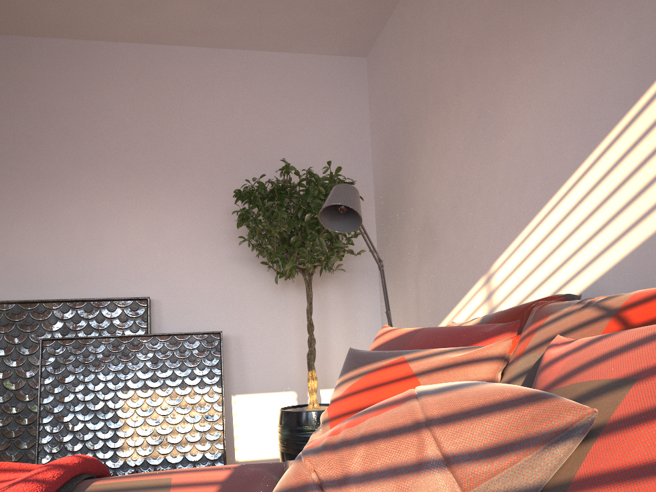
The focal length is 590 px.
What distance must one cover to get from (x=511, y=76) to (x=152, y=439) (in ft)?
8.64

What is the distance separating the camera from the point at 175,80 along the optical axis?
3.95 m

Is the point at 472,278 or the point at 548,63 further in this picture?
the point at 472,278

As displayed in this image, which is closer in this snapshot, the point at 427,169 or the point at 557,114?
the point at 557,114

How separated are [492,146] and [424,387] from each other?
1678 millimetres

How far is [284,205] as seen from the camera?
11.6 feet

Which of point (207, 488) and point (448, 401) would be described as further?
point (207, 488)

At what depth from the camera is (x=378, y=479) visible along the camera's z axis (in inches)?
36.0

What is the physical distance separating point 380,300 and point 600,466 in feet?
10.6

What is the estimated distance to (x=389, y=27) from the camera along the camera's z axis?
380cm

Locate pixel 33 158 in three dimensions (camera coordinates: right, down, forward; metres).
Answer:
(-1.81, -0.53, 3.66)

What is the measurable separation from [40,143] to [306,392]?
228cm

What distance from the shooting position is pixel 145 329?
11.6ft

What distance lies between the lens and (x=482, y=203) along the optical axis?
260cm

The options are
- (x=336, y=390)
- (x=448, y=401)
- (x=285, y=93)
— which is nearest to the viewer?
(x=448, y=401)

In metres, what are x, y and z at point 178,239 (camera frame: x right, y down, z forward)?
(-0.95, -0.04, 3.77)

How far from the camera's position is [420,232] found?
330 cm

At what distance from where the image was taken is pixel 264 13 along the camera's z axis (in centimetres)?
366

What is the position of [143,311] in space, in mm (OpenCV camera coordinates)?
(-1118, 398, 3566)

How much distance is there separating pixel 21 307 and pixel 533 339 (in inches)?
117

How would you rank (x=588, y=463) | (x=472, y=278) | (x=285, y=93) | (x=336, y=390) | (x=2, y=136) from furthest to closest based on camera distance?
(x=285, y=93) > (x=2, y=136) > (x=472, y=278) > (x=336, y=390) > (x=588, y=463)

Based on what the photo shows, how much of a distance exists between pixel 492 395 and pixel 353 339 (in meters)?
3.02

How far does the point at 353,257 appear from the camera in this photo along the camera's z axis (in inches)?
158
